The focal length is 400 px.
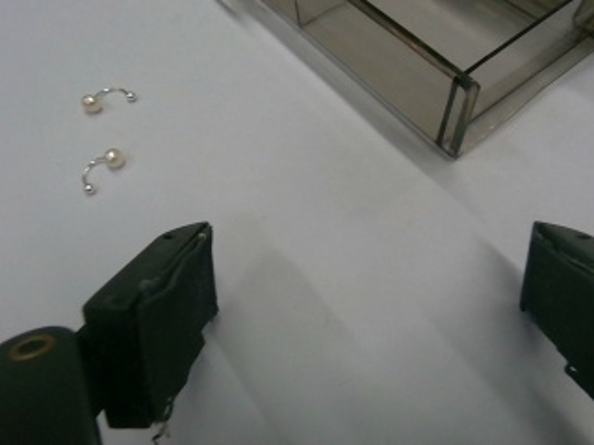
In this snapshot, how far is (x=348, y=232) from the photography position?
0.114 m

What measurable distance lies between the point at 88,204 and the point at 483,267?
0.117 meters

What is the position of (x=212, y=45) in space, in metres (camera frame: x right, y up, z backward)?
(-0.031, 0.067, -0.155)

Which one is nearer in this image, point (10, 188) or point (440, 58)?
point (440, 58)

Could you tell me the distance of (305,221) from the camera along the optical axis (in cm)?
11.7

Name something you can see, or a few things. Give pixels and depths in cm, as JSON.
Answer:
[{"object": "earrings", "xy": [114, 158], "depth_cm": 13.3}]

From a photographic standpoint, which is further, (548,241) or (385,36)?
(385,36)

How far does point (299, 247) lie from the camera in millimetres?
114

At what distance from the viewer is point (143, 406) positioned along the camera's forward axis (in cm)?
6.3

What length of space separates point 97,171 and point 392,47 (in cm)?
9.8

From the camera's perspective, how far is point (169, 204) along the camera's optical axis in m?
0.125

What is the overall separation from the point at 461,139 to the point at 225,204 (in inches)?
2.79

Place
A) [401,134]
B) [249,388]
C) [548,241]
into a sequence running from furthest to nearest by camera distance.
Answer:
1. [401,134]
2. [249,388]
3. [548,241]

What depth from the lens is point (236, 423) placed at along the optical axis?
0.316ft

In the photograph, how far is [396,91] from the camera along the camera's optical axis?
0.124m

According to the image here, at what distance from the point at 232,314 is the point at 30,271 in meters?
0.061

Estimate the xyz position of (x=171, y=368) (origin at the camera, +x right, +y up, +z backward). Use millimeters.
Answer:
(-21, -24, -69)

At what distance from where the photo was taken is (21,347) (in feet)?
0.192
